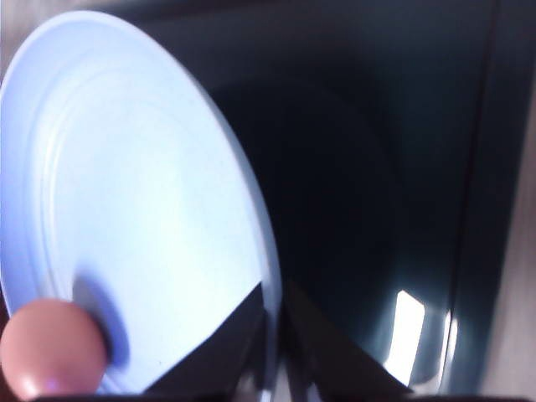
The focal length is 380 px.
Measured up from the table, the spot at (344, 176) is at 0 mm.
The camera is 135 mm above the table.
